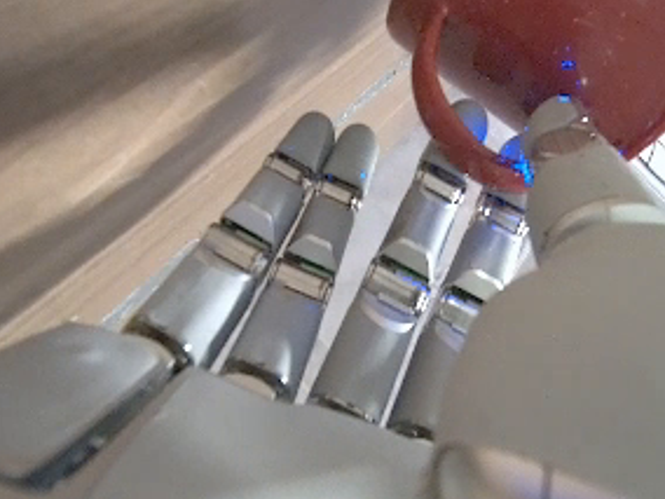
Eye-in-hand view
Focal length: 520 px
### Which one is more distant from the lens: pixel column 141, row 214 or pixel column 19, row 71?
Pixel column 141, row 214, it's more distant.

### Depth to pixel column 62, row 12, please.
About 8.2 cm.

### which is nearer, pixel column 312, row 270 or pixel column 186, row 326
Going with pixel column 186, row 326.

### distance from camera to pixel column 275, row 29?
Roughly 14.6 cm from the viewpoint.

